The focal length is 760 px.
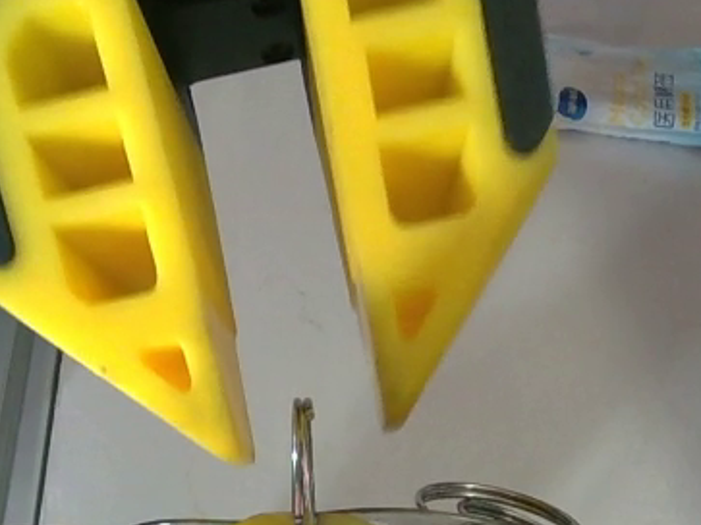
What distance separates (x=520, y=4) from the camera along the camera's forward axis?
0.089 meters

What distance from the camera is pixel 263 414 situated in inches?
11.84

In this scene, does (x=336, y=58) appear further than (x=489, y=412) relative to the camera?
No

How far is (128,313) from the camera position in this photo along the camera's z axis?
0.087m

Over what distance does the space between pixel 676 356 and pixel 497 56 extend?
27.9cm

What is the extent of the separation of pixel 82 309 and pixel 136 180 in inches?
0.64

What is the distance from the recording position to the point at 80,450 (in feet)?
0.939

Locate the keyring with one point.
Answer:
(302,473)

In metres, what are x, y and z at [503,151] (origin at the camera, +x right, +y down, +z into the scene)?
(0.017, -0.013, 0.089)

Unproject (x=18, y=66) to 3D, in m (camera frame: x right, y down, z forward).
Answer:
(-0.039, -0.023, 0.086)

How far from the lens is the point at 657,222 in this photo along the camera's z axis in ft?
1.253

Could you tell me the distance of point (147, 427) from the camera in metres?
0.294

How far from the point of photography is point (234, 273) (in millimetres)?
346

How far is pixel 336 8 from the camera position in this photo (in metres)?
0.086

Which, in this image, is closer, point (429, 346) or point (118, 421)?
point (429, 346)

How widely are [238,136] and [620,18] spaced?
0.263 meters

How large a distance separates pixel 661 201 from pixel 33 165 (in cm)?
36.1

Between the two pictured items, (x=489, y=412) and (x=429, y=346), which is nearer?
(x=429, y=346)
